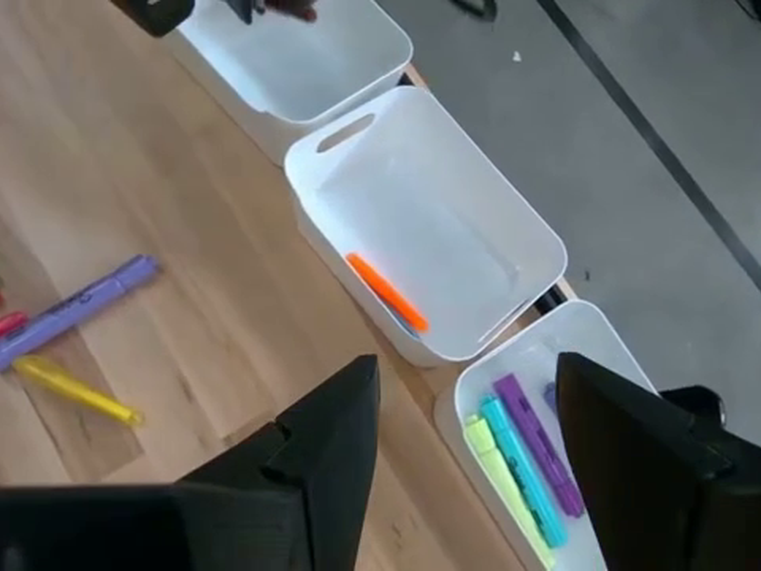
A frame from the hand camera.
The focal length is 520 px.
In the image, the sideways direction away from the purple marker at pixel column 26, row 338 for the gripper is right.
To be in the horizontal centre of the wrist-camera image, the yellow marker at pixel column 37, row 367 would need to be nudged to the right.
